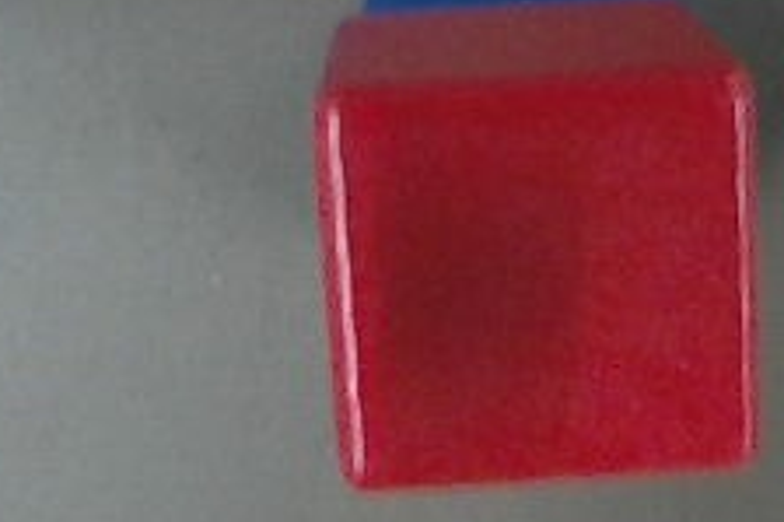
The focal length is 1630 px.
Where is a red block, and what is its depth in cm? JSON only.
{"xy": [533, 162], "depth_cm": 18.7}
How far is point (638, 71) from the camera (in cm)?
18.8
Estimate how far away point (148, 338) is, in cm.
28.5
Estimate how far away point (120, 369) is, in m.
0.29
